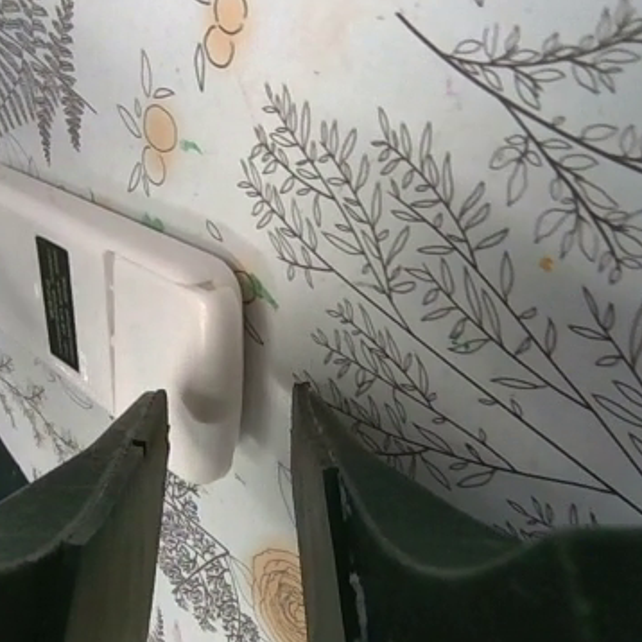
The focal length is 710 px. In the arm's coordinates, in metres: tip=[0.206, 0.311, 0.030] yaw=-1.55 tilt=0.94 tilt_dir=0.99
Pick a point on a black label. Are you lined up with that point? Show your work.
Black label: at (52, 259)
Spot straight below the gripper: (285, 382)
Gap right in the picture ≈ -0.068 m
Gap up in the picture ≈ 0.016 m
Picture right, in the arm's axes = (cos(yaw), sin(yaw)) = (cos(-1.55), sin(-1.55)) = (0.021, -1.000)
Picture up, in the arm's axes = (-sin(yaw), cos(yaw)) = (1.000, 0.021)
Move = gap right * picture right + gap up * picture up = -0.068 * (0.021, -1.000) + 0.016 * (1.000, 0.021) = (0.015, 0.068) m
New position = tip + move = (0.206, 0.311) + (0.015, 0.068) = (0.221, 0.379) m
Distance to move = sqrt(0.015^2 + 0.068^2) = 0.070 m
Lined up (within 0.02 m)? 0.070 >= 0.02, so no
